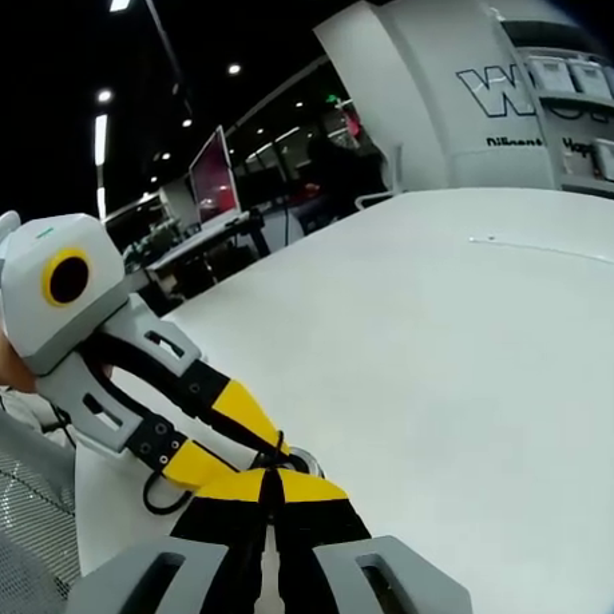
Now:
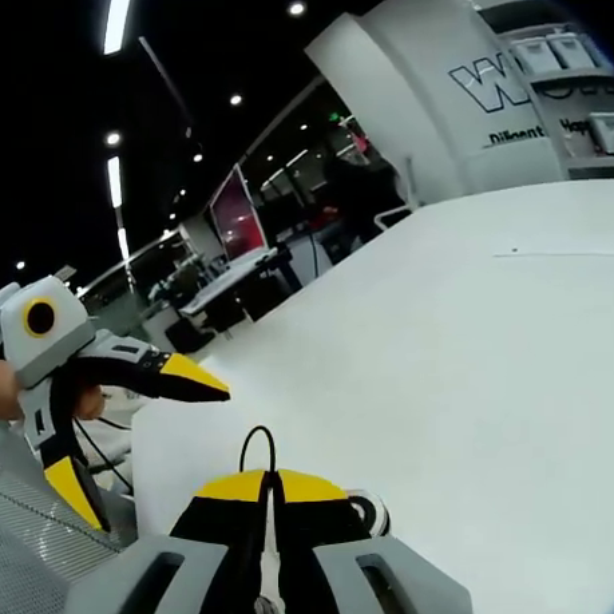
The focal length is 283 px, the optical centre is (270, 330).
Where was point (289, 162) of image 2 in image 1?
[279, 137]
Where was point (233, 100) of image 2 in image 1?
[231, 70]
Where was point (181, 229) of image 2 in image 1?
[160, 193]
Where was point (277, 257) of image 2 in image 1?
[248, 221]
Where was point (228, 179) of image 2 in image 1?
[209, 142]
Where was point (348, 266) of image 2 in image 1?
[322, 238]
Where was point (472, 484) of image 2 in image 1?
[424, 458]
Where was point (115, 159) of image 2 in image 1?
[104, 117]
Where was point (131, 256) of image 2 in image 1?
[108, 216]
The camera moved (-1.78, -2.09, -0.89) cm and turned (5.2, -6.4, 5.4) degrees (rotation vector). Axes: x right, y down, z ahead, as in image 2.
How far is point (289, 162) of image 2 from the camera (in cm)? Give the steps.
Match in image 1: (279, 137)
Lens distortion: too large to triangulate
Depth ≈ 362.1 cm
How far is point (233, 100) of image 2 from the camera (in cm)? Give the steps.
Match in image 1: (231, 70)
Lens distortion: too large to triangulate
Depth ≈ 254.0 cm
